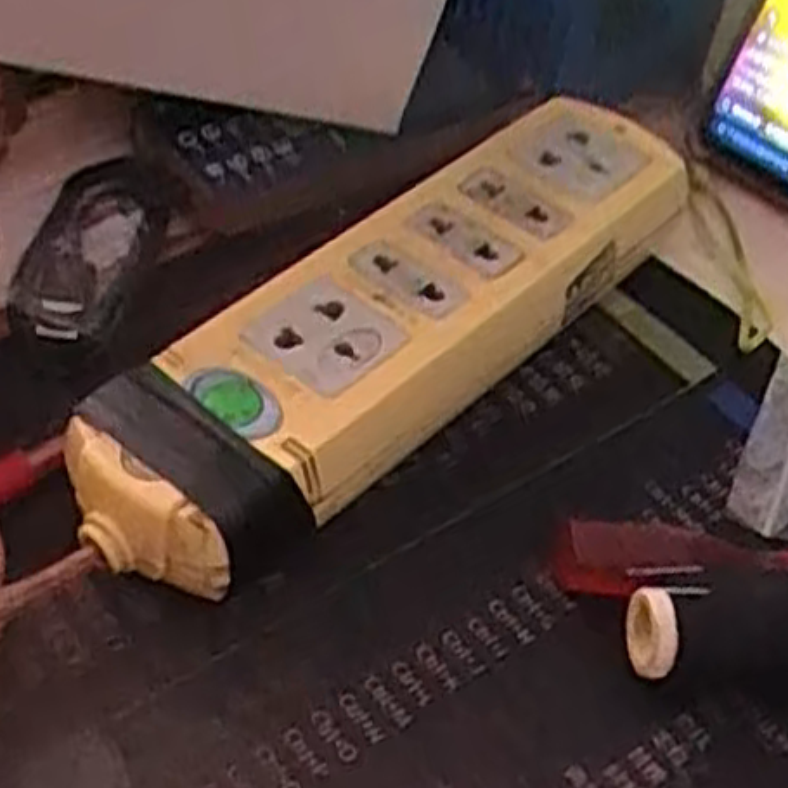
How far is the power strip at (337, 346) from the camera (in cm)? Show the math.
Edges: (88, 544), (657, 137)
Real size ≈ 19.3 cm
Size in pixels = √((657 - 88)² + (544 - 137)²) = 700 px
Focal length ≈ 1200 px
Distance from the camera = focal length × real size / size in pixels = 1200 × 19.3 / 700 = 33.1 cm
